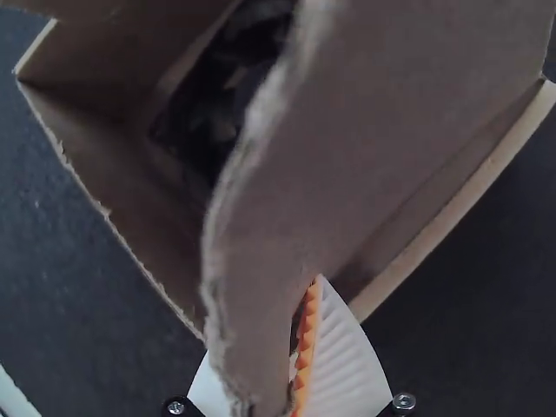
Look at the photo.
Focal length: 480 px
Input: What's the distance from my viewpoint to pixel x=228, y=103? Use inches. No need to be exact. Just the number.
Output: 8
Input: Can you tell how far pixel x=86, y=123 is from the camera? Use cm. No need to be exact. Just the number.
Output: 20
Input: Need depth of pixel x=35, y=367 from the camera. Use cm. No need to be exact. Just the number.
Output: 25
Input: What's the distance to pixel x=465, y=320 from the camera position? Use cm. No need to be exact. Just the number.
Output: 19
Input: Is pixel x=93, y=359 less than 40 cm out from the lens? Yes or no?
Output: yes
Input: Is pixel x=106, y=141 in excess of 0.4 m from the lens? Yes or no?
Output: no
